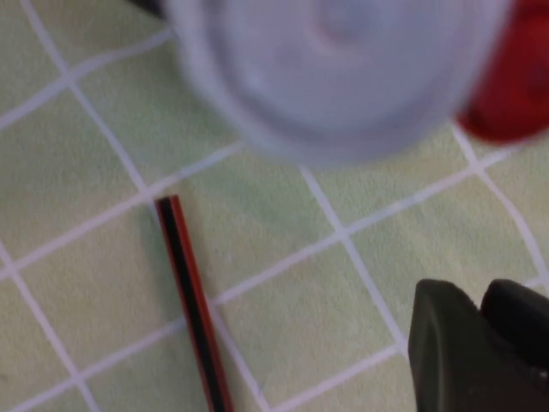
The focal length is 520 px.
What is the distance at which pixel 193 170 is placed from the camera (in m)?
0.16

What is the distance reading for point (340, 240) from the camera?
0.527ft

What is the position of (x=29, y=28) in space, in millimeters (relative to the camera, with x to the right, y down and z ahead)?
(-73, -56, 159)

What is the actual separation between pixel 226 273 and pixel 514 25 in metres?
0.11

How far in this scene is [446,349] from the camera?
84 mm

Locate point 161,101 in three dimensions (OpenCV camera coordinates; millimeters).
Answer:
(-33, -34, 159)

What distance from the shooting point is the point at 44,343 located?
0.17m

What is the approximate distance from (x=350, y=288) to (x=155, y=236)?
0.06 m

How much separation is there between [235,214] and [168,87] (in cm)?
4.4

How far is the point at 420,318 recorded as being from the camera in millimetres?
109

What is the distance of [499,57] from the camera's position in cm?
15.5

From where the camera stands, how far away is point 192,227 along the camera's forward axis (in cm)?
16.1

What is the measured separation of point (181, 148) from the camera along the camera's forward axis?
16.0 centimetres

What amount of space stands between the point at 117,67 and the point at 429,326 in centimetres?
11.7

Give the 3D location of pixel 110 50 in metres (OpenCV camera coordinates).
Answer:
(-0.048, -0.049, 0.159)

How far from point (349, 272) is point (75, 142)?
0.306 feet

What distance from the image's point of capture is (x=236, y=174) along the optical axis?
6.30 inches
